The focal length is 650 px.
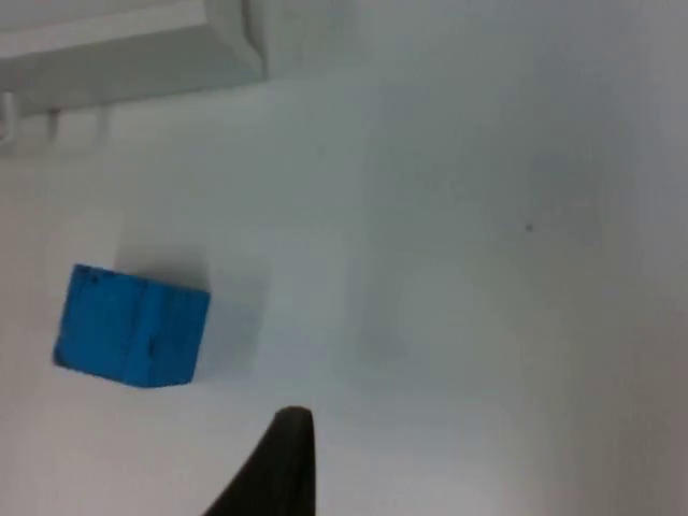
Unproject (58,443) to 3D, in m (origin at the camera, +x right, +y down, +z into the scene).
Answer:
(-0.151, 0.089, 0.352)

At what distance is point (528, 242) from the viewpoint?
327 mm

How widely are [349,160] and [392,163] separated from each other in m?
0.023

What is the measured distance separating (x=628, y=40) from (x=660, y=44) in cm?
1.6

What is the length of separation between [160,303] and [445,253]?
0.142 m

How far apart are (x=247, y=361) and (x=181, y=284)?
2.23 inches

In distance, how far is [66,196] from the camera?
374 millimetres

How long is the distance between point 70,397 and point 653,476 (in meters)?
0.294

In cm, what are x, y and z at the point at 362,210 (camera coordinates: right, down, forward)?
(1.1, -3.5, 34.4)

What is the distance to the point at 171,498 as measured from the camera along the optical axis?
1.107 feet

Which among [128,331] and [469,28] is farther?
[469,28]

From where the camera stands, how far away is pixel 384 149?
1.138 feet

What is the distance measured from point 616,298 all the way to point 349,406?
5.49 inches

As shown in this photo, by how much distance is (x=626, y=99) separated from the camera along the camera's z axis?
330 mm

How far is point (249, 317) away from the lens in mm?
345

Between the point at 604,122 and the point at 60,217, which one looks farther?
the point at 60,217

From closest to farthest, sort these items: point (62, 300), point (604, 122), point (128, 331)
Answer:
1. point (128, 331)
2. point (604, 122)
3. point (62, 300)

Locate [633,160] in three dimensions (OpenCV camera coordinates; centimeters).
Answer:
(14.3, -5.7, 32.5)

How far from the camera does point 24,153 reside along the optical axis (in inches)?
15.06

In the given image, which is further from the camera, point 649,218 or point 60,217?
point 60,217

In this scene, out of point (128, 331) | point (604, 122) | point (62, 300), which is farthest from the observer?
point (62, 300)

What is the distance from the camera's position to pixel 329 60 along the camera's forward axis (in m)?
0.360

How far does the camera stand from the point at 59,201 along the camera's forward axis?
0.374 m
